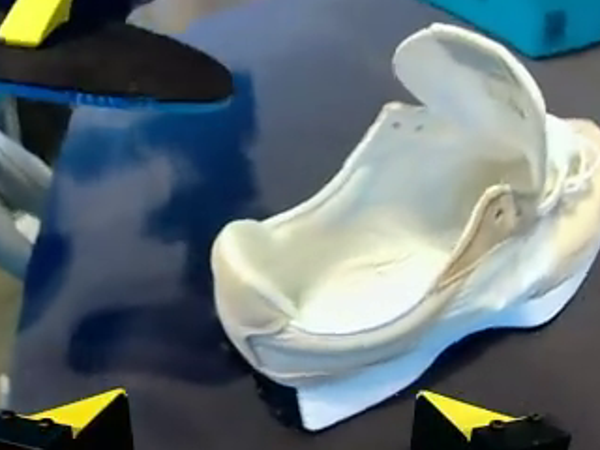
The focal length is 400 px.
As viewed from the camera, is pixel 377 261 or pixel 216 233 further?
pixel 216 233

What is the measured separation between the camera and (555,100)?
0.331 metres

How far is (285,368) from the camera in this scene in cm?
16.7

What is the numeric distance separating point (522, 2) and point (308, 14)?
375mm

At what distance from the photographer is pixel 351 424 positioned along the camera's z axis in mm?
205

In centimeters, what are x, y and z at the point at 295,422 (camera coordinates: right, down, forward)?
(-0.1, 11.7, 21.3)

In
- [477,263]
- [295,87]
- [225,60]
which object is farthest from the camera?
[225,60]

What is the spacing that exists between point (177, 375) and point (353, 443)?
13.1 centimetres

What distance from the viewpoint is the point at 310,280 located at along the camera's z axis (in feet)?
0.686

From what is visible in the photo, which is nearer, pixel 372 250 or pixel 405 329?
pixel 405 329

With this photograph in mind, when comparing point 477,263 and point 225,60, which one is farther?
point 225,60

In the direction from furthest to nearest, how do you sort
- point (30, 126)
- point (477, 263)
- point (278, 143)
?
point (30, 126)
point (278, 143)
point (477, 263)

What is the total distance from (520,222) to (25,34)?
223 millimetres

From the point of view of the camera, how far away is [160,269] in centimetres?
32.2

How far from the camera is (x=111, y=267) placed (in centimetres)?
34.1

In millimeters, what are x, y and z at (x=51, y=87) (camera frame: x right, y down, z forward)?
(-82, -48, 108)

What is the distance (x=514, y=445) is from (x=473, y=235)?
90 millimetres

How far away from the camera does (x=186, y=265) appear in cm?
31.6

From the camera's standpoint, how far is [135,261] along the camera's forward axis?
336mm

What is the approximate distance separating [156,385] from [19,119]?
2274 millimetres

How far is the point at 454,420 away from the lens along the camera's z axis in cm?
8.6

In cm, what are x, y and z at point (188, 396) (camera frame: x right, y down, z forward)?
(-7.4, 11.5, 24.0)

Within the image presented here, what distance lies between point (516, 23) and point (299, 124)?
0.295 m
